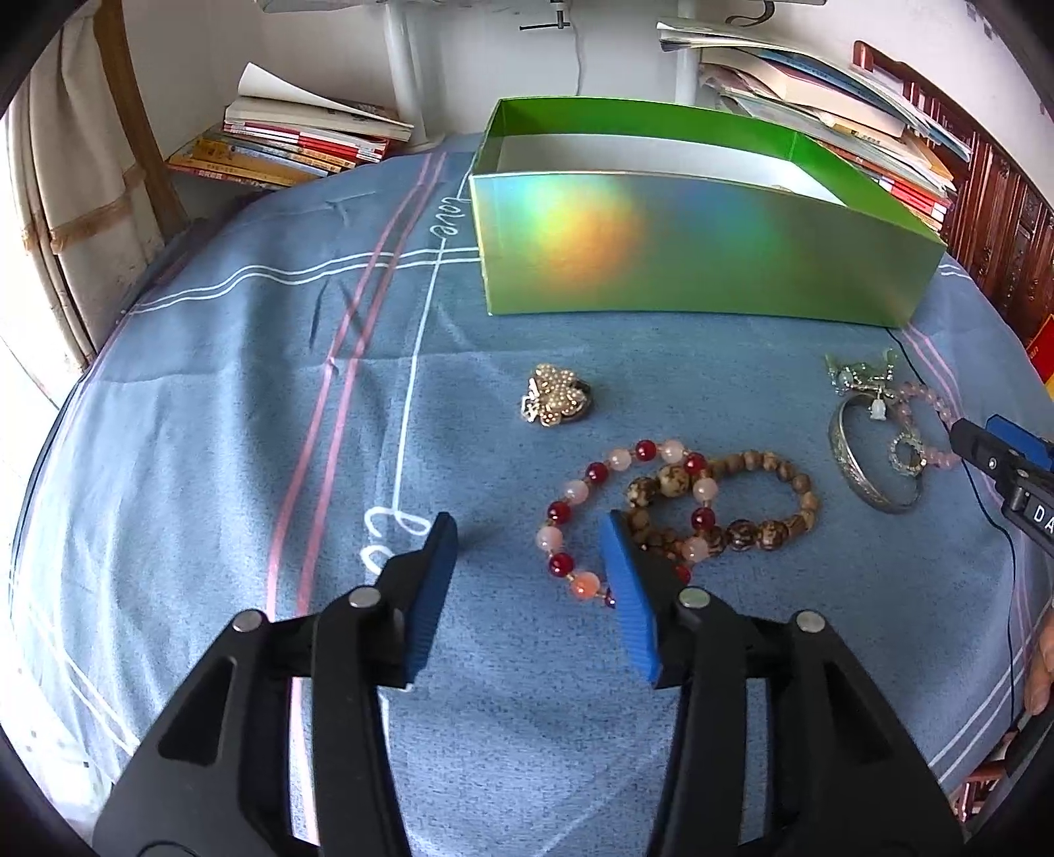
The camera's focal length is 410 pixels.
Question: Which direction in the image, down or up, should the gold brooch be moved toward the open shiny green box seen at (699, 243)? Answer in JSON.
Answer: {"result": "up"}

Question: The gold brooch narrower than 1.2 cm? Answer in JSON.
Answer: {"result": false}

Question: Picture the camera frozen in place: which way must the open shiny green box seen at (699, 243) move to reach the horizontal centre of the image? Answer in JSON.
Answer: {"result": "left"}

